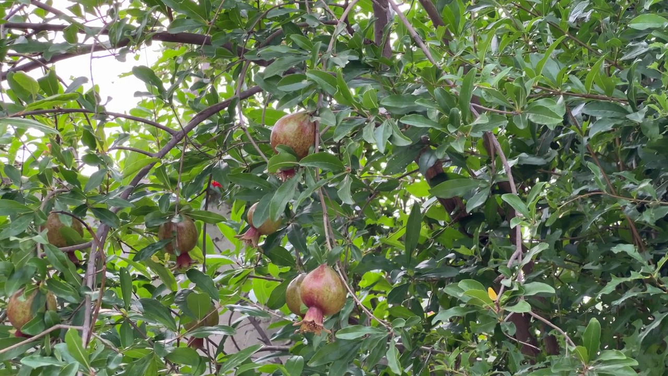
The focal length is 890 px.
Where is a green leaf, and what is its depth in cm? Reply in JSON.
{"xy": [456, 187], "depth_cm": 125.0}
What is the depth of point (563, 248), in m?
1.443
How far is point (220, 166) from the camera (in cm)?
139.1
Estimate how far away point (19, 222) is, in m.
1.146
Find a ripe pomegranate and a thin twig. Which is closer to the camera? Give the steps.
Ripe pomegranate: pixel (321, 297), depth: about 108.9 cm
Thin twig: pixel (88, 111), depth: about 126.2 cm
Depths: 108.9 < 126.2
Closer to the camera: ripe pomegranate
